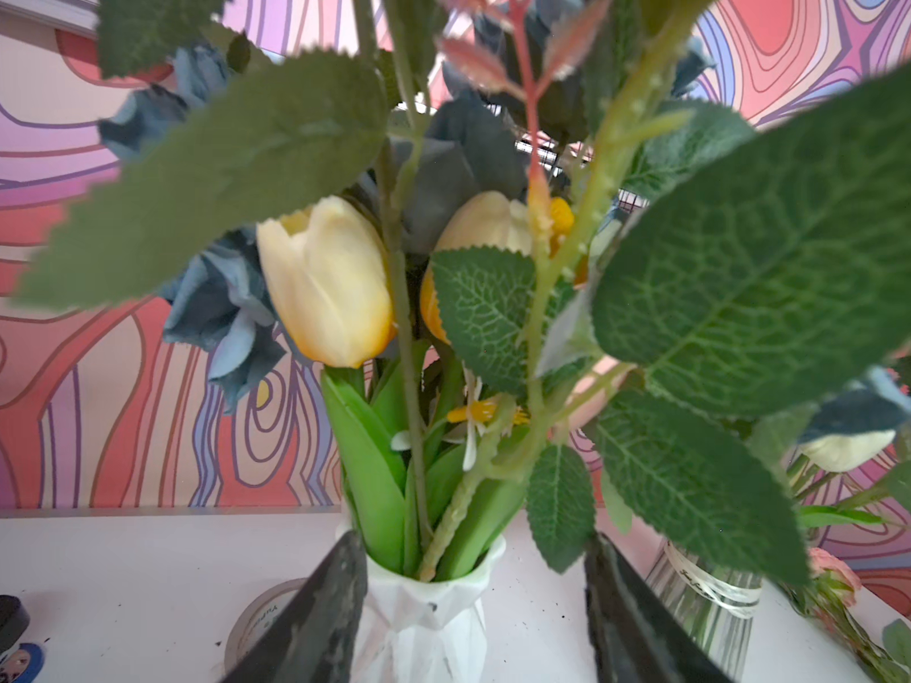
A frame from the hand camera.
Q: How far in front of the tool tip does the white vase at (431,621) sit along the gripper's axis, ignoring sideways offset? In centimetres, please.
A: 1.5cm
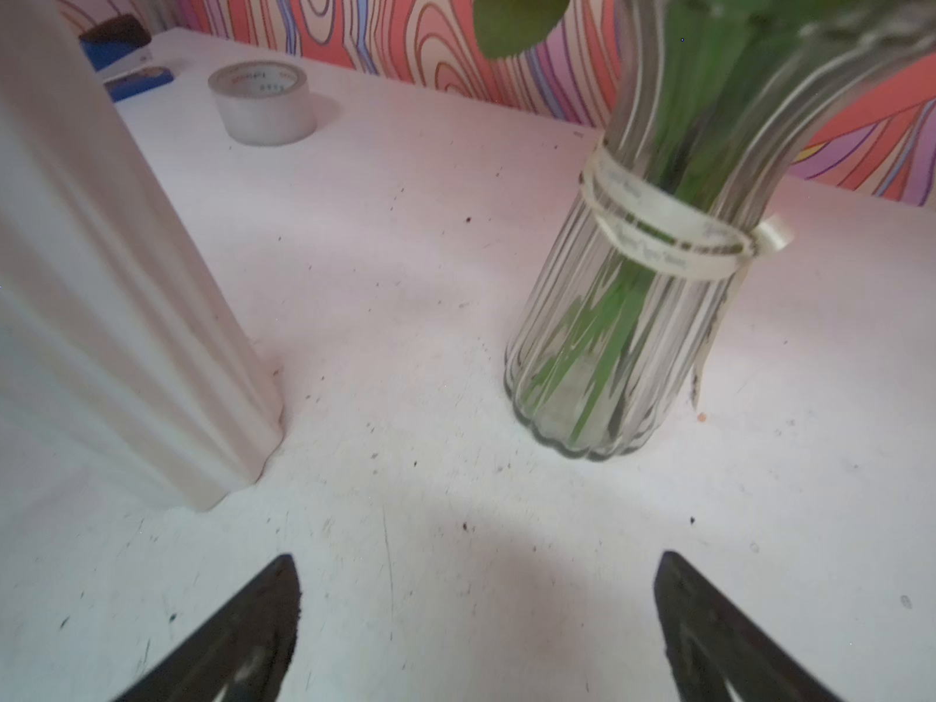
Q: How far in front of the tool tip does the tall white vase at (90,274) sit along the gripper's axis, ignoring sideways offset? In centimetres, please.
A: 5.0cm
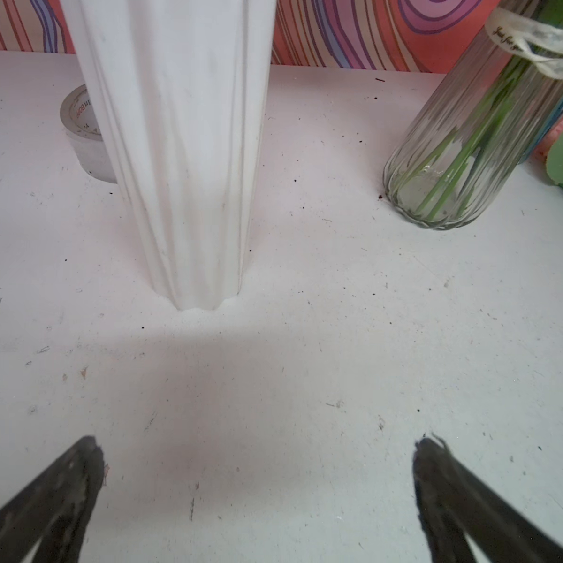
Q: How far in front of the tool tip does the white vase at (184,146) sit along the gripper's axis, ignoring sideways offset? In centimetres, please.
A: 7.3cm
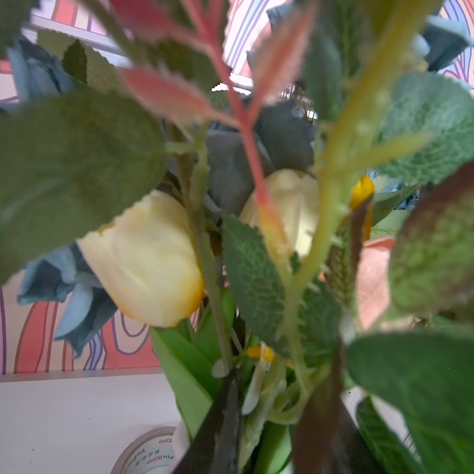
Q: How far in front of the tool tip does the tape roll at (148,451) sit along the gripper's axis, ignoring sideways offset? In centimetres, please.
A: 10.5cm
